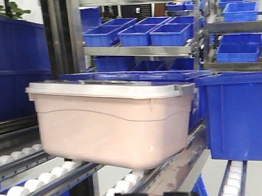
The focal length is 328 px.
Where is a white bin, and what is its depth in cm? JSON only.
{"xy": [109, 123], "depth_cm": 58.5}
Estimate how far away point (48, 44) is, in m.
0.921
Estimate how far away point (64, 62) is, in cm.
93.0
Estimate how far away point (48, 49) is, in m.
0.925
